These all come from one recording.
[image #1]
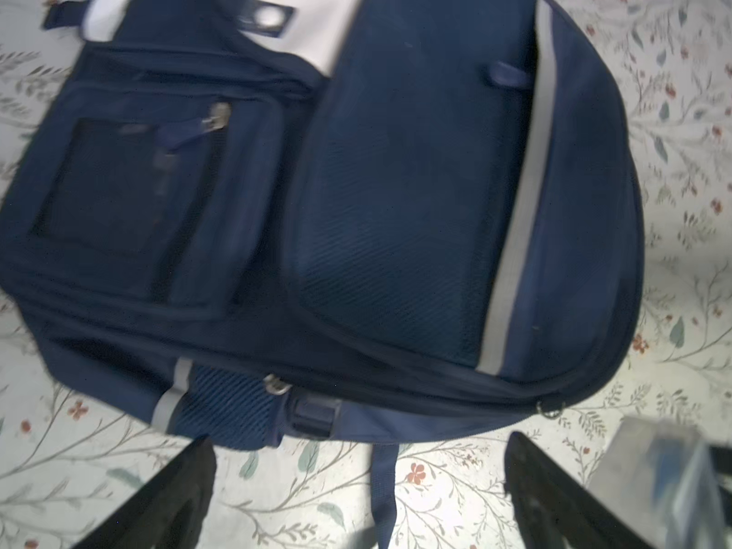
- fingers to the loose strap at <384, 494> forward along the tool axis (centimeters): 8
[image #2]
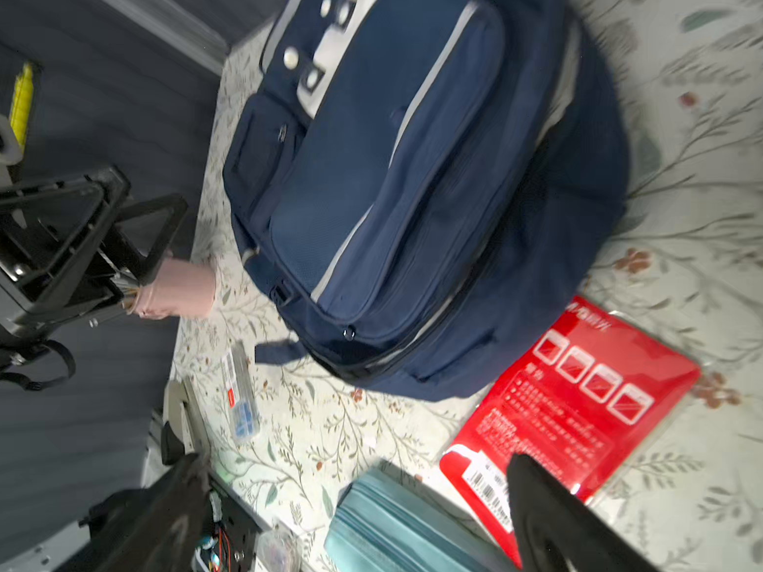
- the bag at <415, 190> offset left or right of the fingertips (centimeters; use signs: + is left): -4
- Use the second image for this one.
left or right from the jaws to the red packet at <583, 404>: right
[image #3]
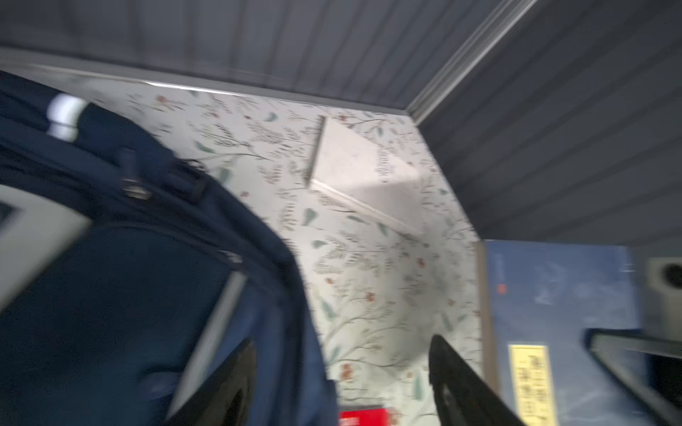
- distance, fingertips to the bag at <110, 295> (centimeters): 18
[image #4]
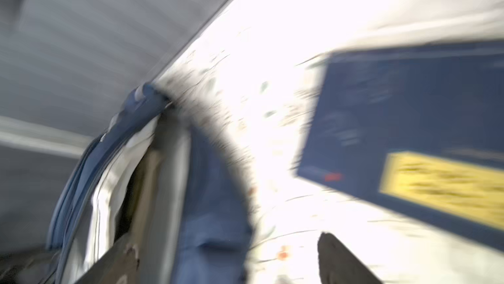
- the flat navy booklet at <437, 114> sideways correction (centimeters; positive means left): -16
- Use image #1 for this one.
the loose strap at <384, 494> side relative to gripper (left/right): right
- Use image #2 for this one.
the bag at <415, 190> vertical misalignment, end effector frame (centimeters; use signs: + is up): 4
